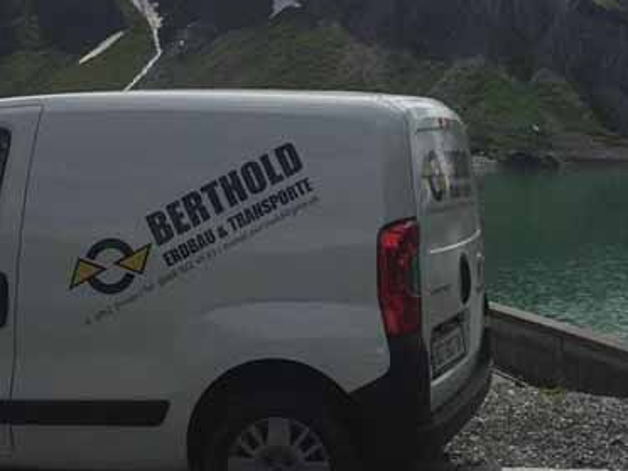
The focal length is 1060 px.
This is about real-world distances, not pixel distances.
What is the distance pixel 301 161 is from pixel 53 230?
1.58 m

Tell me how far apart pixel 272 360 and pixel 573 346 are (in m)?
17.1

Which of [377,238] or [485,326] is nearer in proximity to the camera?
[377,238]

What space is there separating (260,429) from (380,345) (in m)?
0.93

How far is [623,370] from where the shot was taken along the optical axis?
2051cm

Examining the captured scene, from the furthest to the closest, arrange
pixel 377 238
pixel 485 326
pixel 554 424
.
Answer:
pixel 554 424
pixel 485 326
pixel 377 238

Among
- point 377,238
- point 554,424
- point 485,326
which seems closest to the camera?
point 377,238

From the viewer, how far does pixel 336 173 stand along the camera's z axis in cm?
626

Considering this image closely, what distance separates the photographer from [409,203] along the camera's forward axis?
617 cm

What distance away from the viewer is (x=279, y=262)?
6.33 meters

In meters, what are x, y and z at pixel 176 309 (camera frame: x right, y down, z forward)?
(-0.80, 0.43, 6.53)

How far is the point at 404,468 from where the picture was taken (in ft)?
20.6

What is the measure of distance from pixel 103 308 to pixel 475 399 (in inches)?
96.8

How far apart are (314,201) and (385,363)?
1.02 metres

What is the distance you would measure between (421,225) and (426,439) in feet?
4.05

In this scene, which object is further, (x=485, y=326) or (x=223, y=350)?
(x=485, y=326)

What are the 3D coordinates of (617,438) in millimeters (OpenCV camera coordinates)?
(2516, 1691, 8768)

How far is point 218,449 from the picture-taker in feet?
21.5

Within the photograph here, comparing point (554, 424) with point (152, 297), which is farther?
point (554, 424)

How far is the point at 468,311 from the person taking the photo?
7.21m

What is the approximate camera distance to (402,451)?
6.22 metres

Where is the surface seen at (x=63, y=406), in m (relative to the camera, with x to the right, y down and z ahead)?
(-1.49, 1.01, 6.80)

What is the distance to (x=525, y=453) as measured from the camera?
27.3ft
